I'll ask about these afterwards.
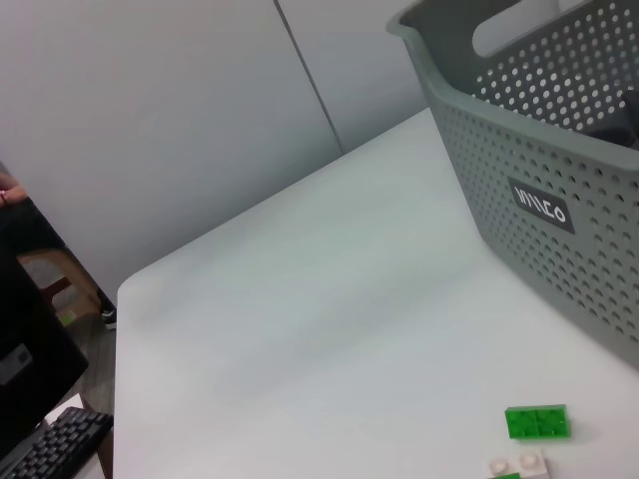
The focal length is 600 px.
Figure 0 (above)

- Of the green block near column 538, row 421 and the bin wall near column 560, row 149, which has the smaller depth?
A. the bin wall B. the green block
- A
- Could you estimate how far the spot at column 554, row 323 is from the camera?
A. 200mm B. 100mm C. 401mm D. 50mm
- C
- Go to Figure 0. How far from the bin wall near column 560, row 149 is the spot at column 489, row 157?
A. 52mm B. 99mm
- B
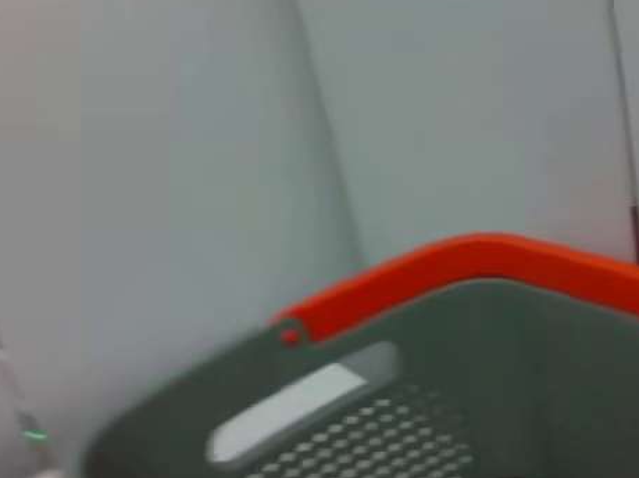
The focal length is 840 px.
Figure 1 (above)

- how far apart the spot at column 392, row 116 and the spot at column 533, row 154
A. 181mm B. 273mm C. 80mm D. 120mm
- A
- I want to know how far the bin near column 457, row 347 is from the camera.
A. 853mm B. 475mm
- B
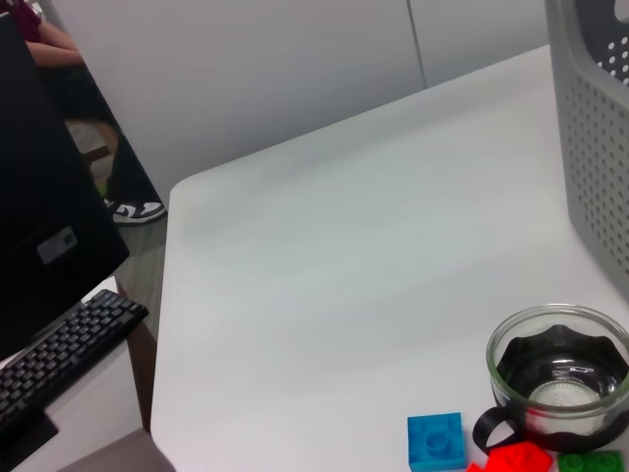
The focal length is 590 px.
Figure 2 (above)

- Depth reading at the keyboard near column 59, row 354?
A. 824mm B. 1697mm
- A
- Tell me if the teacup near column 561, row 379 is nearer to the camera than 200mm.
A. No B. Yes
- A
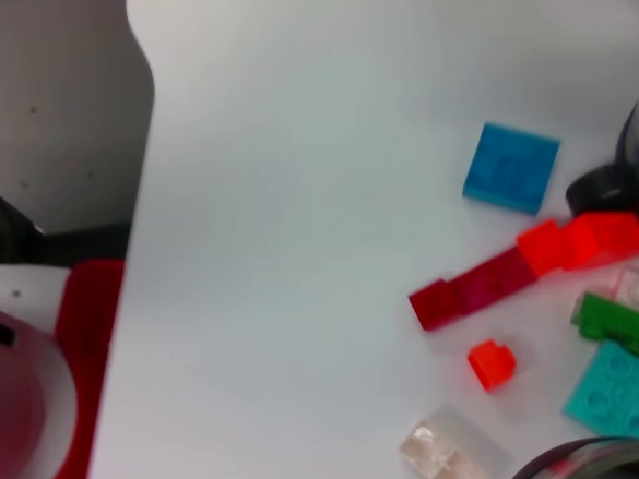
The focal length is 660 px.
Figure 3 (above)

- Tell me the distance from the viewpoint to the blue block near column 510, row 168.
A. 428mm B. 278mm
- B
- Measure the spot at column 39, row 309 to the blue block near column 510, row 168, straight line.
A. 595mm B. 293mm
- A
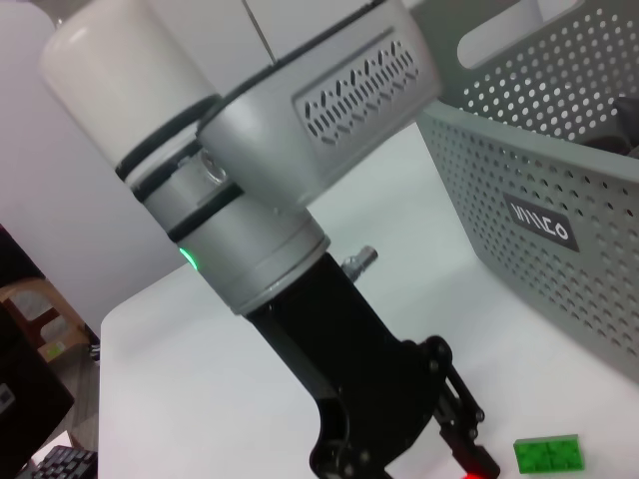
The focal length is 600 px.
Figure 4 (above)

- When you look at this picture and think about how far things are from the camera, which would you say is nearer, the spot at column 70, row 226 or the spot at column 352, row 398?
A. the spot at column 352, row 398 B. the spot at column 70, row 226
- A
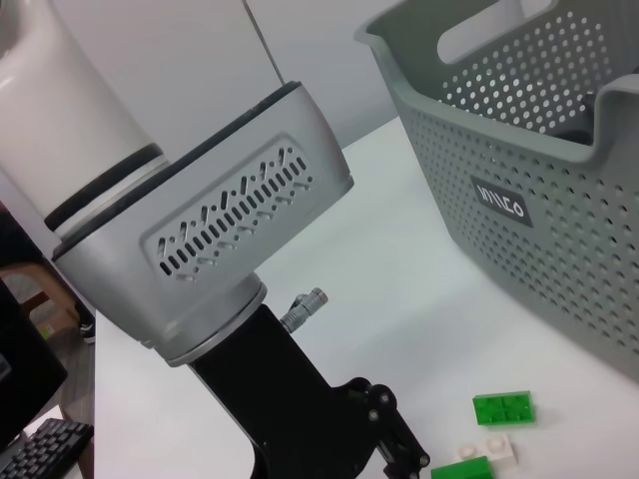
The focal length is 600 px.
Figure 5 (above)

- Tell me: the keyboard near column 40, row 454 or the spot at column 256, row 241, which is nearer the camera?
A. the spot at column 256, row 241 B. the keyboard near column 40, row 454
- A
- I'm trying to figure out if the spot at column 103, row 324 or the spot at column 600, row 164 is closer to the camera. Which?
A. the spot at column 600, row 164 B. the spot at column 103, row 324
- A
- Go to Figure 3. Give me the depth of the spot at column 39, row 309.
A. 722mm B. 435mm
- A
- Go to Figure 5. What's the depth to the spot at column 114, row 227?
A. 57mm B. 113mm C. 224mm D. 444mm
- C
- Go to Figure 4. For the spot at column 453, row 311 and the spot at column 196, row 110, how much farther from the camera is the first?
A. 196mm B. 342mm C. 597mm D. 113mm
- A
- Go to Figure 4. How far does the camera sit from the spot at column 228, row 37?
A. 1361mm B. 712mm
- B
